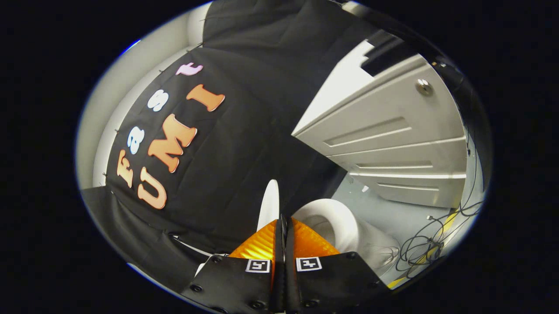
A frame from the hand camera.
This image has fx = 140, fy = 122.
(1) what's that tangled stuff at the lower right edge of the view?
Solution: dark cables
(2) How much farther from the viewer is the point at x=393, y=218 than the small square marker at x=257, y=265 in cm?
Solution: 33.8
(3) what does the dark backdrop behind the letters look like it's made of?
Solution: black cloth
(4) depth from camera for the spot at pixel x=390, y=215
(Unit: cm)
Solution: 42.5
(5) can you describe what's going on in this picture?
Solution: it's a round fisheye view from a gripper with two ridged orange fingers, facing a black cloth with big letters reading "fast umi" on it. there's a pale panelled door-like surface on the right, with a round white object below it. some dark cables are bunched up at the lower right.
